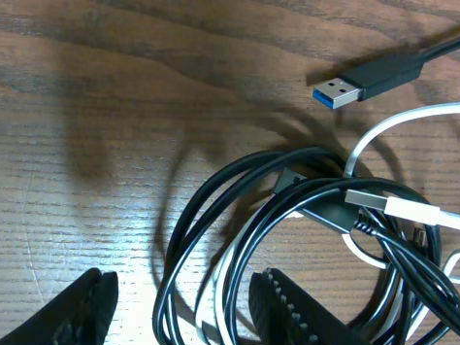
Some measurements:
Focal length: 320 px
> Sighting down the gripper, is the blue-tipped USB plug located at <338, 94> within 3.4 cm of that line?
nope
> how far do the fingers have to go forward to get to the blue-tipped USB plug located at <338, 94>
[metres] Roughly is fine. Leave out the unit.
0.05
